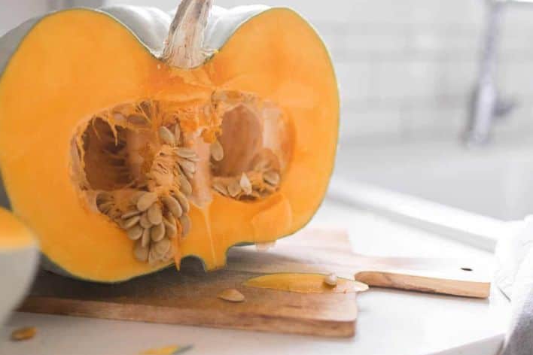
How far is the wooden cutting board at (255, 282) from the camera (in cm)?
49.1
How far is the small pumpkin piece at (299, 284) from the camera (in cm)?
50.9
